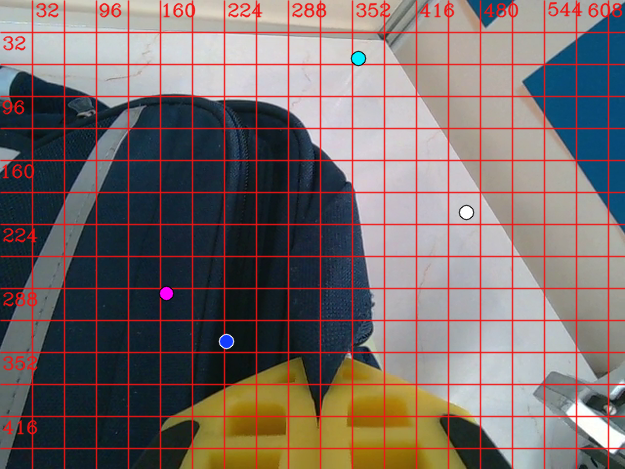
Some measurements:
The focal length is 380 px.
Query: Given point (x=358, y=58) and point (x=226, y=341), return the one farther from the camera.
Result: Point (x=358, y=58)
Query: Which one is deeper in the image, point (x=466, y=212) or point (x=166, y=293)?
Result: Point (x=466, y=212)
